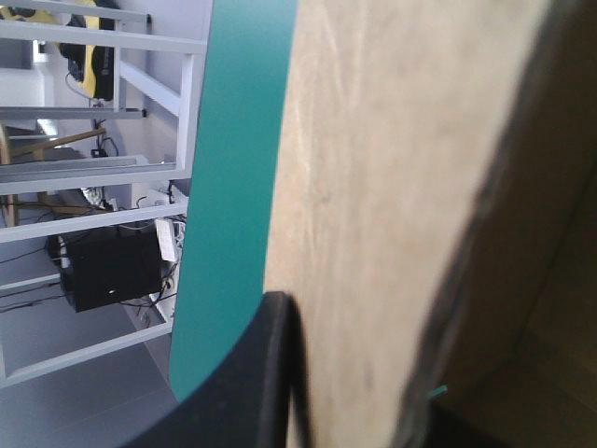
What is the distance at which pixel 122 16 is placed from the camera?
3.383m

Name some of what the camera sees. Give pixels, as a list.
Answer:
- box [392, 187]

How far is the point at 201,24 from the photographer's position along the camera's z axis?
103.87 inches

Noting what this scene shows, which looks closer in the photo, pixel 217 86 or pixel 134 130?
pixel 217 86

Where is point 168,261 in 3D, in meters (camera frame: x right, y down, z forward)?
(-0.787, 0.380, 2.881)

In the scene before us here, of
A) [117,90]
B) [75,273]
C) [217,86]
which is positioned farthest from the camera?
[117,90]

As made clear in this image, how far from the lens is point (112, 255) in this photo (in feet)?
8.463

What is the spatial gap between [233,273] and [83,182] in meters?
2.032

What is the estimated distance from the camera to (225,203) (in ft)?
1.762

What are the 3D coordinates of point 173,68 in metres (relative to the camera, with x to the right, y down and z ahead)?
(-0.752, -0.826, 2.888)

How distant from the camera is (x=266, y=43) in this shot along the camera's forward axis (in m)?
0.440

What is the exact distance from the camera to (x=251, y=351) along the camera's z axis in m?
0.086

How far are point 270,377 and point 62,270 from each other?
2.813 m

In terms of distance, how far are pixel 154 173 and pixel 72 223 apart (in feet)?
1.679

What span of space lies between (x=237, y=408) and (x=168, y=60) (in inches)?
123.05

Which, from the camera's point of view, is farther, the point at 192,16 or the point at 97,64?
the point at 97,64

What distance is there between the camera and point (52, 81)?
15.842ft

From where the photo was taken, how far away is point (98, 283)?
100.15 inches
